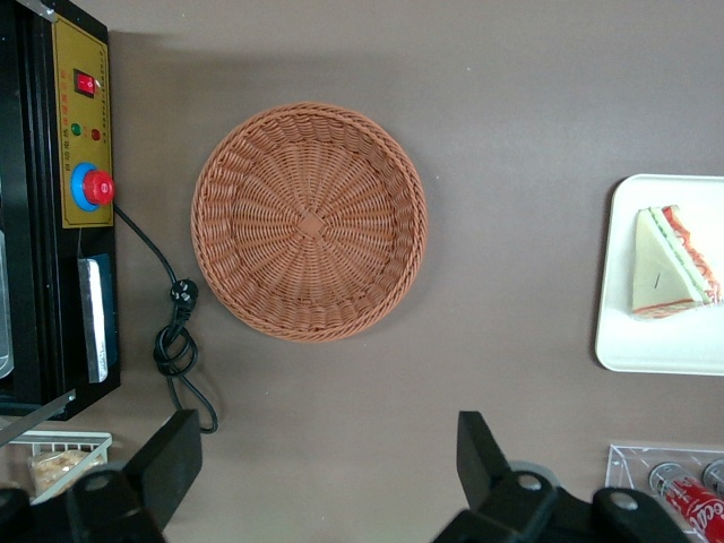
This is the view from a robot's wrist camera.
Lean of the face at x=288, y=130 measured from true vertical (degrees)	33
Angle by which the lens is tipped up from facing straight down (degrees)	8
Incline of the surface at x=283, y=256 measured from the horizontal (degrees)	3
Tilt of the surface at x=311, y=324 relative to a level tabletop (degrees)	53
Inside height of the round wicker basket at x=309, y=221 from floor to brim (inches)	1.8
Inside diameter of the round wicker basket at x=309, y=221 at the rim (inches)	10.7
